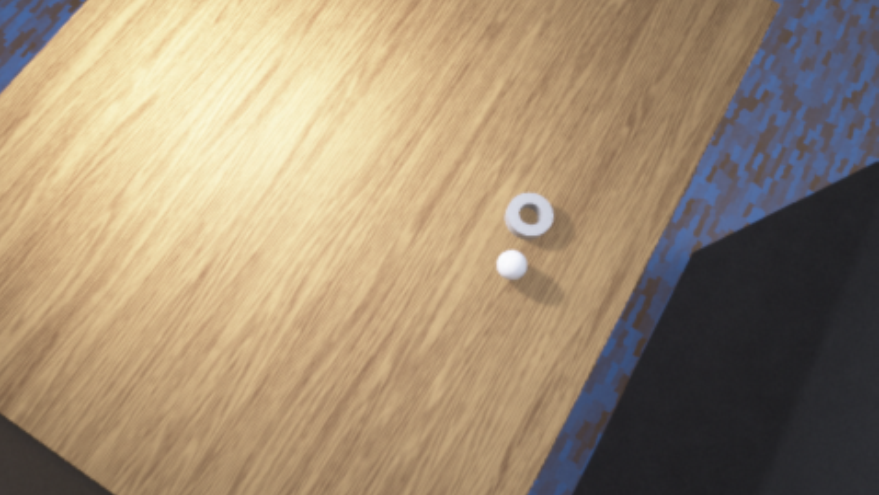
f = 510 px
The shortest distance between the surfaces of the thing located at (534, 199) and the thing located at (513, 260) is 2.8 centimeters.
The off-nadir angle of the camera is 17 degrees.
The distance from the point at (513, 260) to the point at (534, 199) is 10.3 centimeters.
